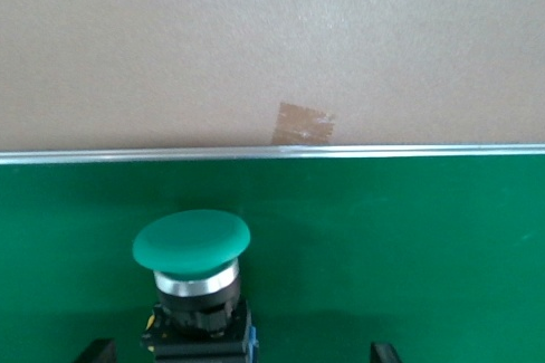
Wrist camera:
Which of the two gets the smaller horizontal pixel coordinate, the dark-green conveyor belt at pixel [452, 261] or the green button at pixel [191, 240]? The green button
A pointer held at the dark-green conveyor belt at pixel [452, 261] should indicate the green button at pixel [191, 240]. Which way in the image does it aim horizontally, right or left? Left
